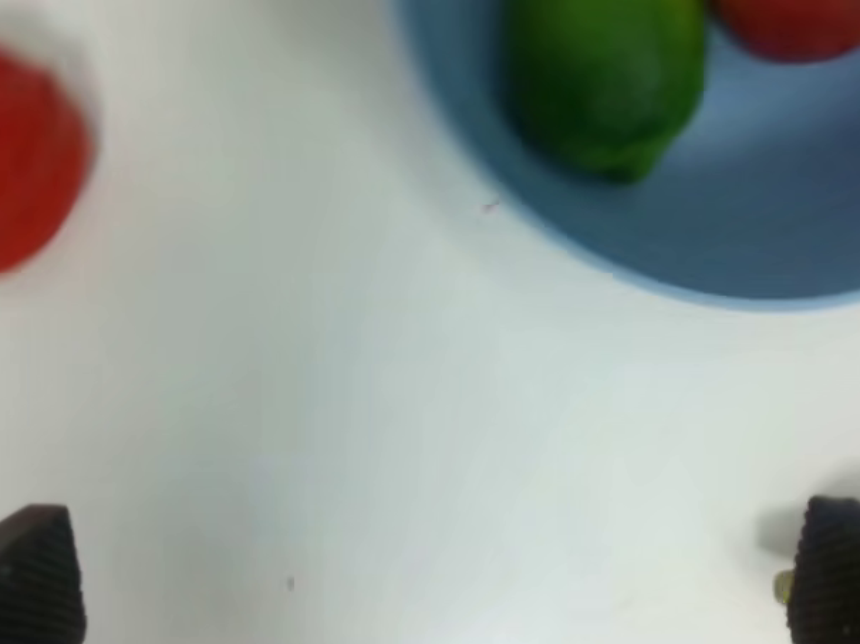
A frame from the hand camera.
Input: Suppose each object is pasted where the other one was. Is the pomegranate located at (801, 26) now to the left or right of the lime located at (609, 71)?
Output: left
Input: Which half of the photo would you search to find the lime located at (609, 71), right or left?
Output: right
